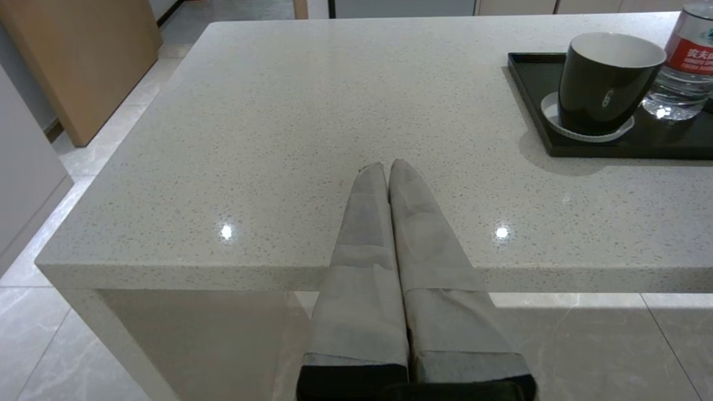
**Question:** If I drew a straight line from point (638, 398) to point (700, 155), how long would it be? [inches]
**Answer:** 33.3

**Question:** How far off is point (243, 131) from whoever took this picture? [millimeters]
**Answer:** 528

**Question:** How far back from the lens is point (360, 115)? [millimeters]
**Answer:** 557

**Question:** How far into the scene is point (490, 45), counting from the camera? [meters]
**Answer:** 0.714

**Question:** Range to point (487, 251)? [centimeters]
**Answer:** 38.4

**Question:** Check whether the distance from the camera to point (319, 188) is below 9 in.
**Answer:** no

